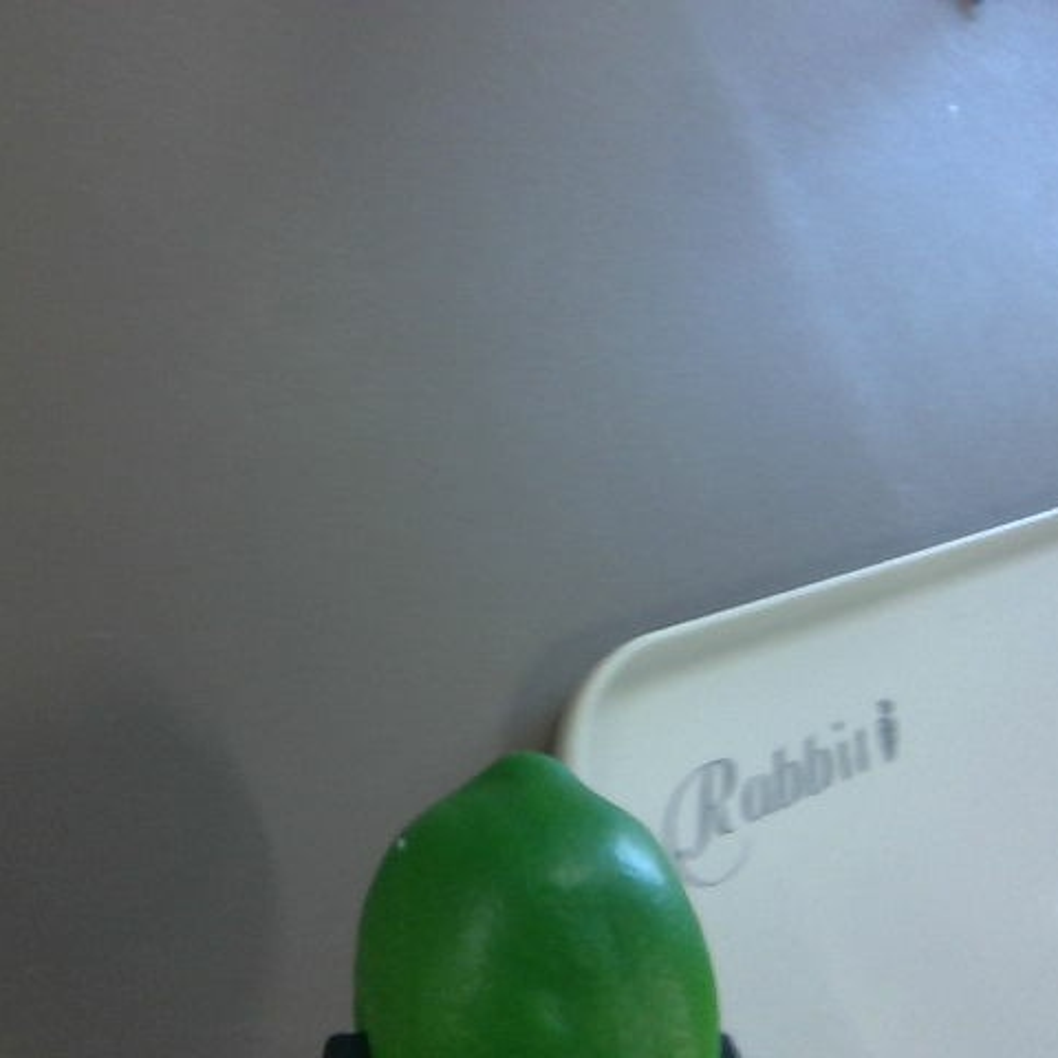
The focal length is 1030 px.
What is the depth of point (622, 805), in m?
0.250
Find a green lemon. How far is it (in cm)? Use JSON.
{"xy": [532, 931], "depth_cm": 13.2}
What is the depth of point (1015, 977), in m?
0.282
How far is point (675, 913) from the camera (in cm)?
14.0
